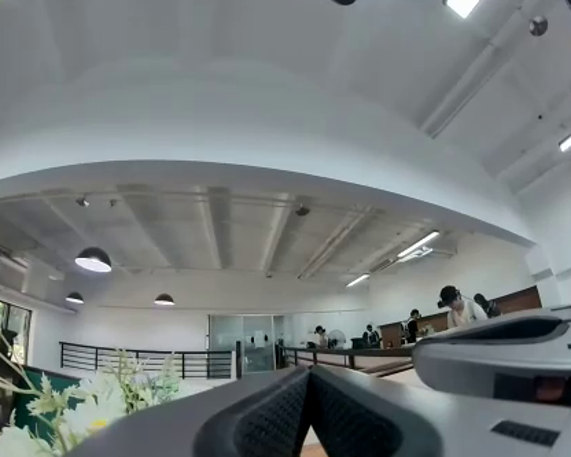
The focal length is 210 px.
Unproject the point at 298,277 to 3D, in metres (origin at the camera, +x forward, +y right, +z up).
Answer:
(6.594, 0.416, -1.604)

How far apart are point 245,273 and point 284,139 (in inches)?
226.05

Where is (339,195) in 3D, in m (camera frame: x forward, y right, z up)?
(1.444, 0.378, 0.239)

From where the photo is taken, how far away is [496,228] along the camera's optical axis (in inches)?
71.06

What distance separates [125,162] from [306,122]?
1.308 meters

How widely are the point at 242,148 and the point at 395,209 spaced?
124.6 cm

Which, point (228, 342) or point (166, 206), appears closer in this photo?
point (166, 206)

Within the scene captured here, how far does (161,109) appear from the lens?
1418mm

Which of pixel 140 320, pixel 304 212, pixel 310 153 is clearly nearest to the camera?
pixel 310 153

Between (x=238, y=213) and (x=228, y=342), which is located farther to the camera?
(x=228, y=342)

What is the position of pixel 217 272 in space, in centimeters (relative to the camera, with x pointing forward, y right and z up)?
(649.9, -222.2, -137.8)

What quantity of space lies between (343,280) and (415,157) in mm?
5381

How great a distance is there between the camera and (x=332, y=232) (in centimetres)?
484.3

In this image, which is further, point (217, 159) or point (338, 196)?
point (338, 196)

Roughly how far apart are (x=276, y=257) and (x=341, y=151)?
466.1cm

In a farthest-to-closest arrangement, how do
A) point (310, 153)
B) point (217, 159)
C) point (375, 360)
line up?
point (375, 360)
point (310, 153)
point (217, 159)

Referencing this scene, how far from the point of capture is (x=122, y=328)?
5.228 meters

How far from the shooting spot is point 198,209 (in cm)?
403.7

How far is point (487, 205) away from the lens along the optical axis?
194.9cm

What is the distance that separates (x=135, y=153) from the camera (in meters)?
1.123

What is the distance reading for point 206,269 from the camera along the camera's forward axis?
21.015ft

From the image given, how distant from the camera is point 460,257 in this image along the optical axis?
4.019 m

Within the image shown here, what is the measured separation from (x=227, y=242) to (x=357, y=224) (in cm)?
313.7
